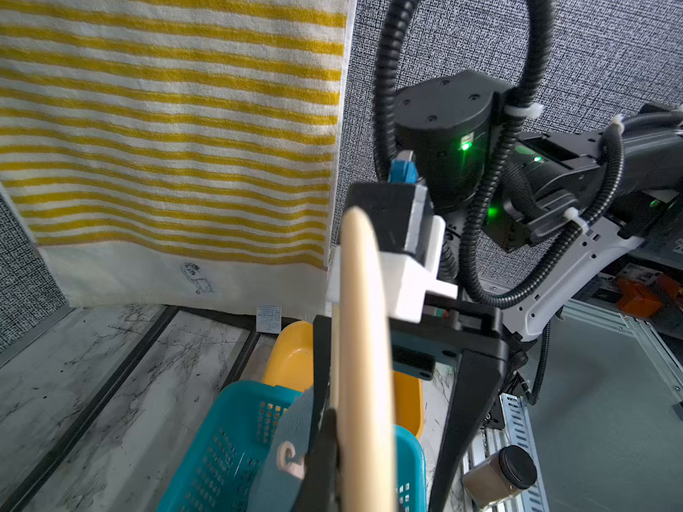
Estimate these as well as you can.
<question>What is the direct line distance between pixel (462, 493) and pixel (177, 271)? Report lengths in mm. Reply in plain English.</question>
<answer>Roughly 492 mm in a straight line.</answer>
<question>What's the range from the camera to pixel (189, 410)? Report lengths in mm. Reply in plain English.</question>
<answer>Roughly 413 mm.</answer>
<question>Pixel (228, 135) nearer to the lens than pixel (462, 493)?</question>
<answer>yes</answer>
<question>Work out how far pixel (78, 170) is from the camera's viewpoint. Report lengths in mm. Reply in plain English.</question>
<answer>The depth is 272 mm.</answer>
<question>Is pixel (427, 71) located more distant from the camera compared to pixel (177, 271)?</question>
<answer>yes</answer>
<question>Estimate the distance between the camera and pixel (176, 434). Report lengths in mm. Reply in plain English.</question>
<answer>That's 388 mm.</answer>
<question>What's the spatial distance between pixel (78, 170) and pixel (189, 410)? Report lengths in mm. Reply in plain English.</question>
<answer>roughly 321 mm</answer>
<question>How far is pixel (427, 71) from pixel (228, 135)? Report lengths in mm. Reply in plain English.</question>
<answer>Estimated: 484 mm.</answer>
